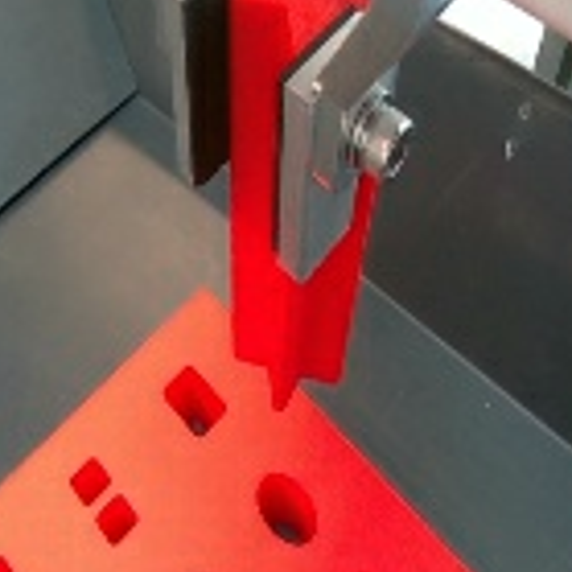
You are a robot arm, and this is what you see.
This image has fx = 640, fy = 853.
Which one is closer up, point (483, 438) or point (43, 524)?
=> point (43, 524)
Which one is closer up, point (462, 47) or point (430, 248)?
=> point (462, 47)
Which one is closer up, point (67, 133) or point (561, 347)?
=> point (561, 347)
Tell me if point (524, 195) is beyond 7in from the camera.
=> yep
